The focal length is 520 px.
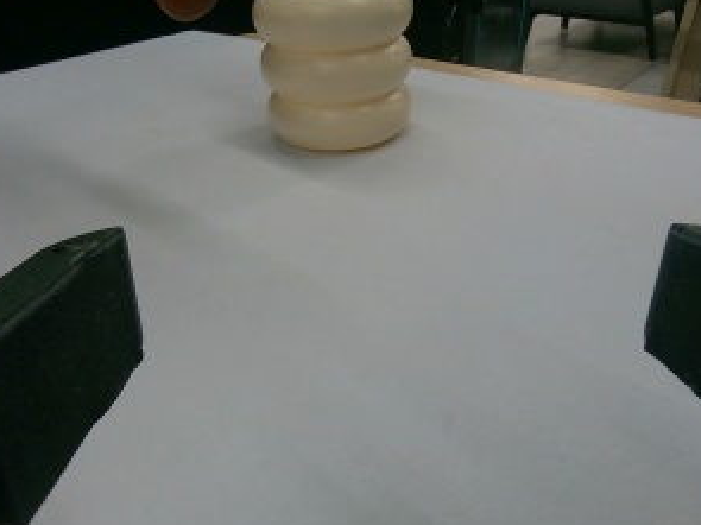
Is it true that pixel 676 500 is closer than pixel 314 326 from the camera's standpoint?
Yes

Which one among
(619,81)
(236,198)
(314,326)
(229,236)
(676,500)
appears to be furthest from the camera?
(619,81)

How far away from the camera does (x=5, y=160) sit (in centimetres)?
37.2

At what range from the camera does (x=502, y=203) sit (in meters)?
0.284

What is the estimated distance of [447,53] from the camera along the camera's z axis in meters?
1.633

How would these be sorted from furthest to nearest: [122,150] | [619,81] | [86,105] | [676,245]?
[619,81], [86,105], [122,150], [676,245]

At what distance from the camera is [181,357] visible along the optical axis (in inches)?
7.96

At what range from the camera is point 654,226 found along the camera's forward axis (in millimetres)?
255

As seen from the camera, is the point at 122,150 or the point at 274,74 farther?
the point at 122,150

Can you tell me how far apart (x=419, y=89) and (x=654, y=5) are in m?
3.221

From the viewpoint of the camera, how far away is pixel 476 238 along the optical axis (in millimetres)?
257

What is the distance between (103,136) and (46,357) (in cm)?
38.4

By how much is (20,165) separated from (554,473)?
15.10 inches

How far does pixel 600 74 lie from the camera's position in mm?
2743

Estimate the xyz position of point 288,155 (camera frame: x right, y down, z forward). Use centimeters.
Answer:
(-4.2, -7.3, 35.4)

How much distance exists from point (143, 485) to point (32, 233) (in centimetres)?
18.8

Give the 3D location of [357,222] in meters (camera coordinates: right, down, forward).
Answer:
(0.004, -0.022, 0.277)

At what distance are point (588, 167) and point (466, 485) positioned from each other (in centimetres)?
23.2

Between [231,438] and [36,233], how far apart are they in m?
0.190

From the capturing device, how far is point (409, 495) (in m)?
0.150

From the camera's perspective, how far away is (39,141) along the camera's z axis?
397mm

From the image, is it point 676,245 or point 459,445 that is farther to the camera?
point 459,445

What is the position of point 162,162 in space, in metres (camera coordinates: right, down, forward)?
(-0.128, -0.069, 0.354)
